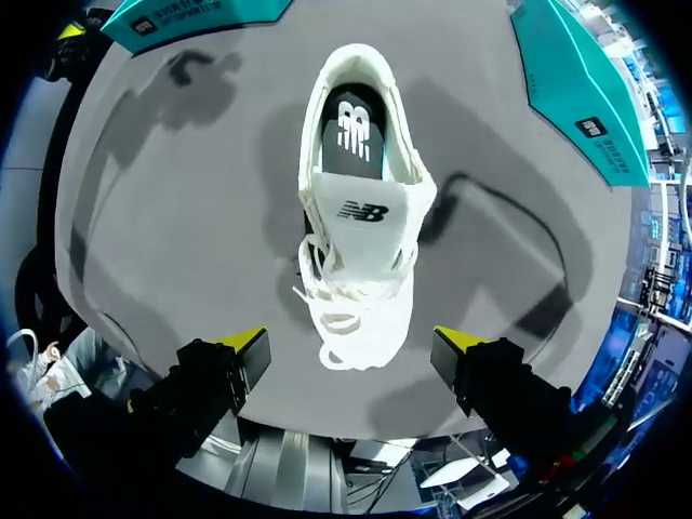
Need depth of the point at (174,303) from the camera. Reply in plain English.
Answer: From the look of it, the point at (174,303) is 242 mm from the camera.
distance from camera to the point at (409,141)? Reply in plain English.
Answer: The point at (409,141) sits 147 mm from the camera.
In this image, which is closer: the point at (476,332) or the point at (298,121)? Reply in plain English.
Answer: Between the point at (476,332) and the point at (298,121), the one that comes first in depth is the point at (298,121).
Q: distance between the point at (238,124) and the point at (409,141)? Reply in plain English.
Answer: distance from the point at (238,124) to the point at (409,141) is roughly 201 mm
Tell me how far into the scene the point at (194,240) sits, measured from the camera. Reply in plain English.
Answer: The estimated depth of the point at (194,240) from the camera is 234 mm.
